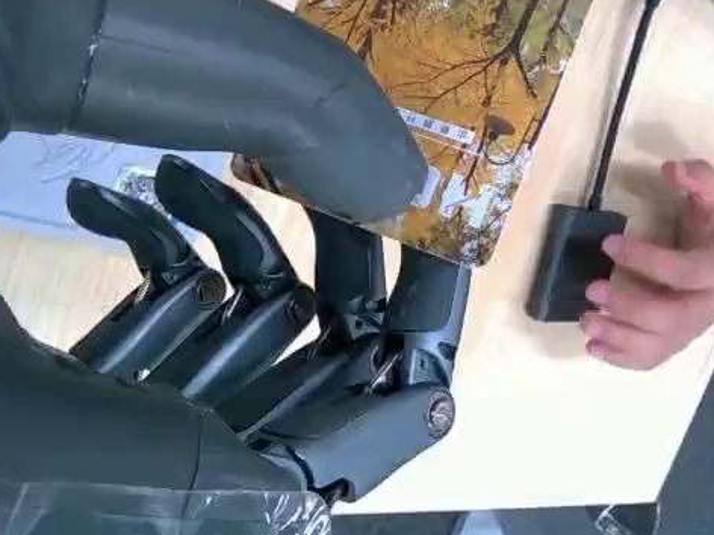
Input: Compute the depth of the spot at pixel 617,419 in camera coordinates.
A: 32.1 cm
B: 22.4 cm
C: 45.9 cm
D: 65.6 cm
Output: C
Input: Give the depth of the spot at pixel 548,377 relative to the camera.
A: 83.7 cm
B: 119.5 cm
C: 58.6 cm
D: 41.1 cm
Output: D
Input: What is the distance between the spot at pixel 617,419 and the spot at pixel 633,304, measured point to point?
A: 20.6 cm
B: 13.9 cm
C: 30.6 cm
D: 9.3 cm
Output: B
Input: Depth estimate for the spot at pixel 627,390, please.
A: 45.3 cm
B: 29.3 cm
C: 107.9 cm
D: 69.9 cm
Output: A
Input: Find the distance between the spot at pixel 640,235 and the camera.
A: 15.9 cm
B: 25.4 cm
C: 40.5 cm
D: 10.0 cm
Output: C
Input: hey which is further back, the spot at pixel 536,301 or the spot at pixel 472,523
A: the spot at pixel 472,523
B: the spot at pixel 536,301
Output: A
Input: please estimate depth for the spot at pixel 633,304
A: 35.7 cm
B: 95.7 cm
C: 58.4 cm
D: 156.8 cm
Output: A
